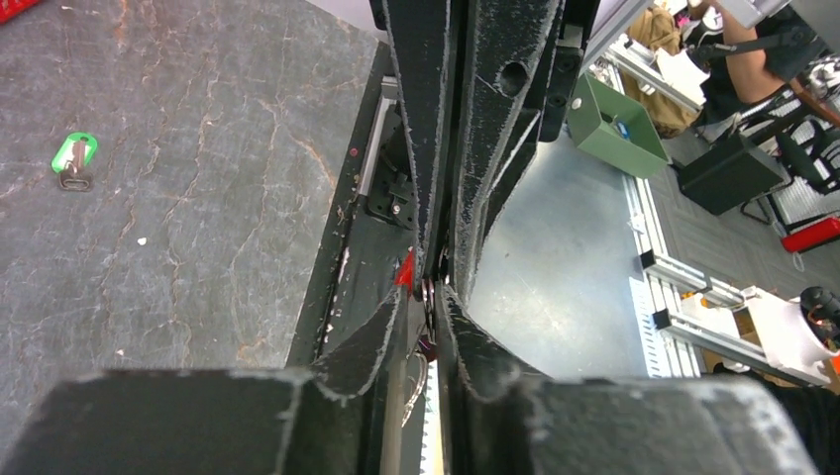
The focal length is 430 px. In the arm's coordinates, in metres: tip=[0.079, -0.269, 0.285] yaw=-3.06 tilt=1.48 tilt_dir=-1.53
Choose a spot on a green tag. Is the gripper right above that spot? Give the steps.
Green tag: pixel (62, 158)
Going straight down, the gripper lands at: (421, 291)
Gap right in the picture: about -0.227 m
Gap up in the picture: about 0.200 m
Picture right, in the arm's axes = (cos(yaw), sin(yaw)) = (cos(-3.06), sin(-3.06)) = (-0.997, -0.082)
Picture up, in the arm's axes = (-sin(yaw), cos(yaw)) = (0.082, -0.997)
Move = gap right * picture right + gap up * picture up = -0.227 * (-0.997, -0.082) + 0.200 * (0.082, -0.997) = (0.243, -0.181) m
New position = tip + move = (0.079, -0.269) + (0.243, -0.181) = (0.322, -0.450) m
Length of the move = sqrt(0.243^2 + (-0.181)^2) = 0.303 m
Lined up (within 0.02 m)? 0.303 >= 0.02, so no
